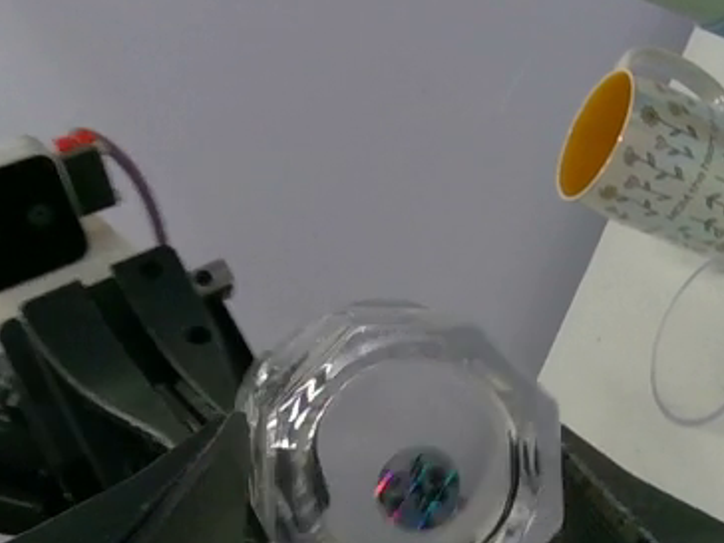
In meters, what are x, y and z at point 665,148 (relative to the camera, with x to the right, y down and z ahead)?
(0.175, -0.071, 0.447)

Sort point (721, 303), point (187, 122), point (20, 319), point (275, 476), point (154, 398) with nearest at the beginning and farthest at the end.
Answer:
point (275, 476) < point (154, 398) < point (20, 319) < point (721, 303) < point (187, 122)

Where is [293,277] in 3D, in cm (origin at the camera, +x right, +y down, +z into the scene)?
(-6.2, 0.6, 72.6)

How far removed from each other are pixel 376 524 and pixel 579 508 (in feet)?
0.110

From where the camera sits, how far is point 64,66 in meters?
0.668

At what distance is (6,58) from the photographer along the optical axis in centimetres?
66.3

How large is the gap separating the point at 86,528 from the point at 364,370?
47 millimetres

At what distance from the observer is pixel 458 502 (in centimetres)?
12.3

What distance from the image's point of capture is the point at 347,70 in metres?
0.690

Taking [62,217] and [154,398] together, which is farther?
[62,217]

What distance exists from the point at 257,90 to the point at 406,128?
5.26 inches

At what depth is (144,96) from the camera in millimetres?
679

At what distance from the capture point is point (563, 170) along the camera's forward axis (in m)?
0.514

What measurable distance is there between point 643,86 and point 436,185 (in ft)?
0.931

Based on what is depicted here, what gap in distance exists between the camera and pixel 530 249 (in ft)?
2.429

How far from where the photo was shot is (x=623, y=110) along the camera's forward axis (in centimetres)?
49.4

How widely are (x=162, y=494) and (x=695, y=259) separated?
51.3 centimetres

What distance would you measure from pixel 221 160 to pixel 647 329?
38.3 cm

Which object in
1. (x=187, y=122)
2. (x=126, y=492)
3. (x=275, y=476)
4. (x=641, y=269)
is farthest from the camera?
(x=187, y=122)

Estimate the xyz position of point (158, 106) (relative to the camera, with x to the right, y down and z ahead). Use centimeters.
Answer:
(-17.3, -14.0, 68.2)

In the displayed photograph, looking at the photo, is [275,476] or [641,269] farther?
[641,269]

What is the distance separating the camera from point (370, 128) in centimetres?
70.2

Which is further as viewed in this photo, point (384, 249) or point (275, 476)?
point (384, 249)
